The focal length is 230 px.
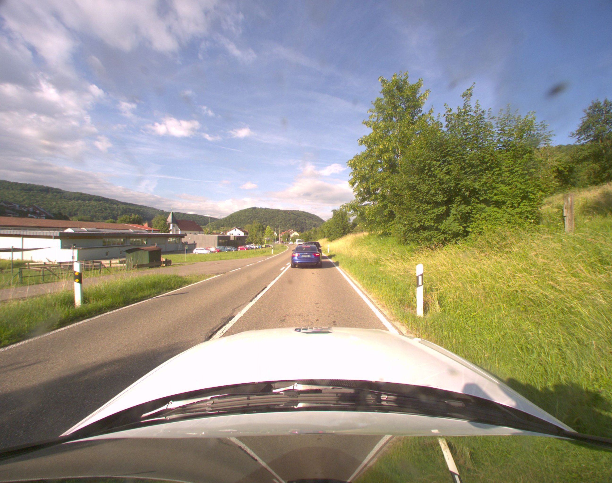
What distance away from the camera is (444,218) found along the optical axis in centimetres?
1192

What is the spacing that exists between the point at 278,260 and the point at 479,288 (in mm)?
15540

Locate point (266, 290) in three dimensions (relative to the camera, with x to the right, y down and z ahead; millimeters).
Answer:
(-1412, 1590, 7328)

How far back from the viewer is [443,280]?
6114 mm

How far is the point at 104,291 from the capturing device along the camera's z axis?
602 cm

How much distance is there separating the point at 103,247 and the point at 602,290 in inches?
2359

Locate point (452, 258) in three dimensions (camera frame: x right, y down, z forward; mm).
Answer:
(4628, 581, 7471)

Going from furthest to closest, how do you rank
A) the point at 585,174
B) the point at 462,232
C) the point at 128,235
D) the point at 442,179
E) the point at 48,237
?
the point at 128,235 → the point at 48,237 → the point at 585,174 → the point at 462,232 → the point at 442,179

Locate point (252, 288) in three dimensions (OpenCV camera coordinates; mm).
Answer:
(-1935, 1593, 7610)

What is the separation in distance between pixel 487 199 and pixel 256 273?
459 inches

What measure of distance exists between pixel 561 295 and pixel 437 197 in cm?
881

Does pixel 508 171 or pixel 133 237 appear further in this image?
pixel 133 237

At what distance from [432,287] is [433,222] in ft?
24.6

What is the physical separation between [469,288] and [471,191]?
7.82 meters

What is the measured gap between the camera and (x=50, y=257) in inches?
1492

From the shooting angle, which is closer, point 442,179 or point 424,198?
point 442,179

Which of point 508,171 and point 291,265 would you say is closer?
point 508,171

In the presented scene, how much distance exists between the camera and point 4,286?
13.2m

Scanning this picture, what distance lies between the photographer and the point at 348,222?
51844mm

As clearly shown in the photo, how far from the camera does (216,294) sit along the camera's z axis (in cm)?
665

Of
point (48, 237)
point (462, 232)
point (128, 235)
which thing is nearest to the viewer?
point (462, 232)

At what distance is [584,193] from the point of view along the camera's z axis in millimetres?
10874

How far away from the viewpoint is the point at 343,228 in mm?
50815
